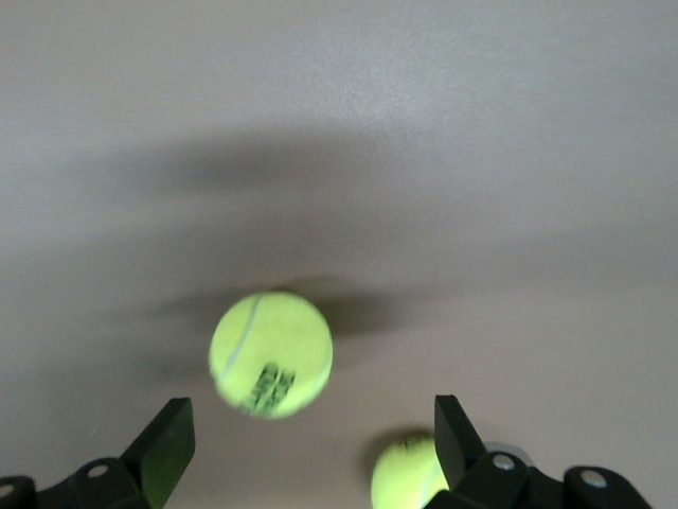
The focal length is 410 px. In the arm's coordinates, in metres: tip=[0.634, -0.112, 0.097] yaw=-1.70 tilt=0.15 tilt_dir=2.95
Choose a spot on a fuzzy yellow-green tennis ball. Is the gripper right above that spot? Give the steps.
Fuzzy yellow-green tennis ball: at (271, 341)
Spot straight below the gripper: (321, 333)
Gap right in the picture ≈ -0.024 m
Gap up in the picture ≈ 0.002 m
Picture right, in the arm's axes = (cos(yaw), sin(yaw)) = (cos(-1.70), sin(-1.70)) = (-0.129, -0.992)
Picture up, in the arm's axes = (-sin(yaw), cos(yaw)) = (0.992, -0.129)
Move = gap right · picture right + gap up · picture up = -0.024 · (-0.129, -0.992) + 0.002 · (0.992, -0.129) = (0.005, 0.024) m
New position = tip + move = (0.634, -0.112) + (0.005, 0.024) = (0.639, -0.088) m
Distance to move = √(0.005² + 0.024²) = 0.025 m
Lined up (within 0.02 m)? 0.025 ≥ 0.02, so no
